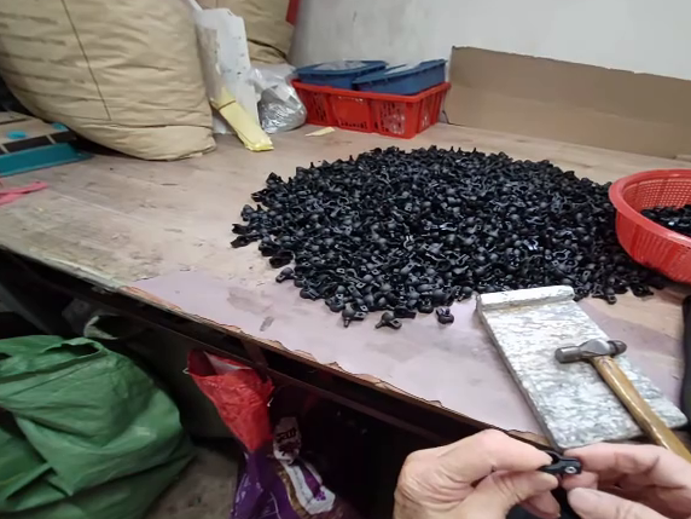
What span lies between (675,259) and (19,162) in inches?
40.96

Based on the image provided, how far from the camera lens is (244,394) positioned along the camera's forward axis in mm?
498

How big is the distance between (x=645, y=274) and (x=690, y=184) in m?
0.231

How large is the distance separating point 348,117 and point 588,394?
94.9 cm

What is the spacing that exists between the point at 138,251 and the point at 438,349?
427 mm

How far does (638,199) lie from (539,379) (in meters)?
0.425

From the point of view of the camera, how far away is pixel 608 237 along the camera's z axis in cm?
48.5

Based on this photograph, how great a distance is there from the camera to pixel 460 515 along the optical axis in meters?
0.147

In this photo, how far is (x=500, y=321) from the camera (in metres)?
0.359

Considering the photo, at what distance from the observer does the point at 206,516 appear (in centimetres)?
81.1

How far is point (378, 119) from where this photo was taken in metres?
0.967

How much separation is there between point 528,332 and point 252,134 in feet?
2.617

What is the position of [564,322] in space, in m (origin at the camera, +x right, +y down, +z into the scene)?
(0.223, 0.083, 0.352)

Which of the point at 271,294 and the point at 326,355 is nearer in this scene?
the point at 326,355

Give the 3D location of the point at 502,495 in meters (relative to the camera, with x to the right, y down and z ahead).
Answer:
(0.077, 0.157, 0.156)

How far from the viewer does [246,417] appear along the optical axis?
0.507 m

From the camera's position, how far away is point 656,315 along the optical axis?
0.370 meters

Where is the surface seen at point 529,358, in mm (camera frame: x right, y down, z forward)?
(166, 117, 311)

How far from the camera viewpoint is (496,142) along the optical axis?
2.994 ft
